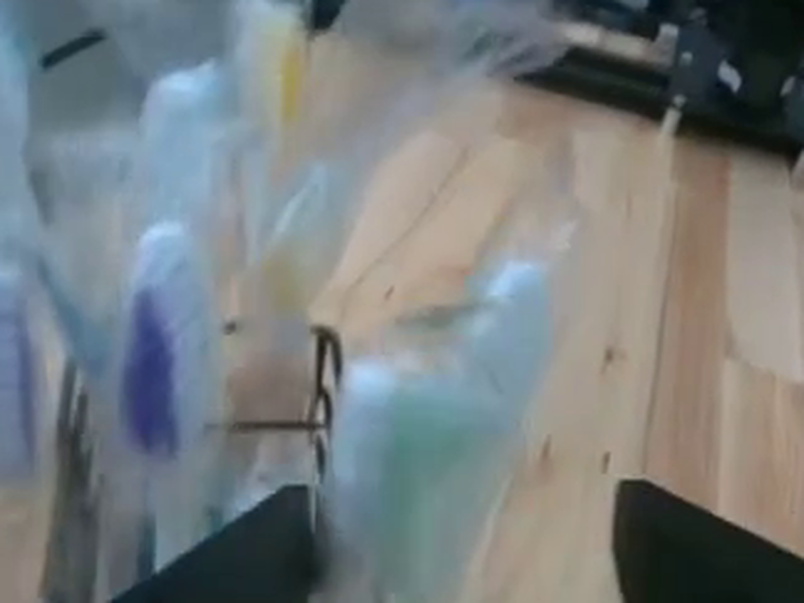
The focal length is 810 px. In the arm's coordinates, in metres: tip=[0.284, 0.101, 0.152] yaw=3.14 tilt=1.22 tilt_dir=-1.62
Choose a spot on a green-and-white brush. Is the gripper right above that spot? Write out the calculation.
Green-and-white brush: at (433, 437)
Spot straight below the gripper: below the picture
Gap right in the picture ≈ -0.009 m
Gap up in the picture ≈ -0.004 m
Picture right, in the arm's axes = (cos(yaw), sin(yaw)) = (cos(3.14), sin(3.14)) = (-1.000, 0.002)
Picture up, in the arm's axes = (-sin(yaw), cos(yaw)) = (-0.002, -1.000)
Move = gap right · picture right + gap up · picture up = -0.009 · (-1.000, 0.002) + (-0.004) · (-0.002, -1.000) = (0.009, 0.004) m
Goal = tip + move = (0.284, 0.101) + (0.009, 0.004) = (0.293, 0.105) m
Length of the move = √(0.009² + 0.004²) = 0.010 m
Lined up (within 0.02 m)? 0.010 < 0.02, so yes
